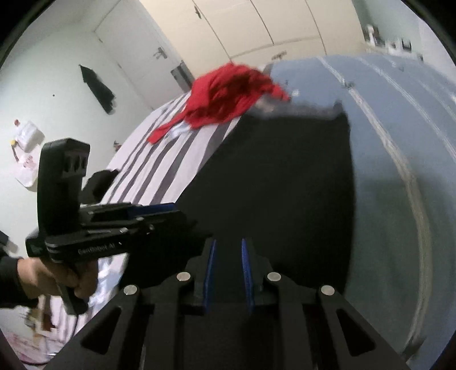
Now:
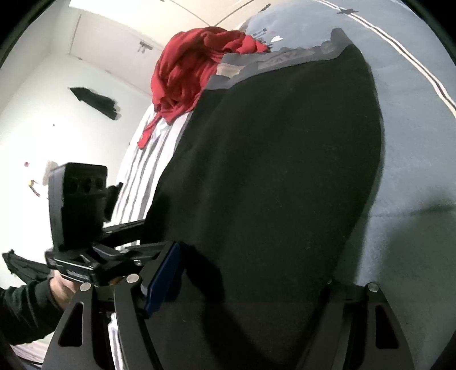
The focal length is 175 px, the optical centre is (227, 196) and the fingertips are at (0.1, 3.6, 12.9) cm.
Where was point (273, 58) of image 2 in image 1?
[297, 109]
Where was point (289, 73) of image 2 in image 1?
[305, 123]
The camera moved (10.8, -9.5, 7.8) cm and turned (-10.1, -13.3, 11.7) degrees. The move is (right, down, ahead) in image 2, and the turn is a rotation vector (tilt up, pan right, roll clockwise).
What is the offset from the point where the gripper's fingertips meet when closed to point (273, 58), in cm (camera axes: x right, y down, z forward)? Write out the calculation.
Match in image 1: (297, 109)
Lens distortion: too large to triangulate
Depth ≈ 16.2 cm
Right of the camera ≈ 5.7 cm
Down from the camera ≈ -17.3 cm
From the fingertips = (right, down, depth) - fingertips = (5.7, -17.3, 16.2) - (0.1, 3.6, 12.9) = (5.6, -20.9, 3.3) cm
Would closing now pinch that exact spot? no
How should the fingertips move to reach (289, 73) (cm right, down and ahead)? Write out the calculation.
Match in image 1: (305, 123)
Lens distortion: too large to triangulate
Depth ≈ 13.7 cm
Right of the camera ≈ 6.4 cm
Down from the camera ≈ -12.5 cm
From the fingertips = (right, down, depth) - fingertips = (6.4, -12.5, 13.7) - (0.1, 3.6, 12.9) = (6.3, -16.1, 0.8) cm
Would closing now pinch that exact spot? no
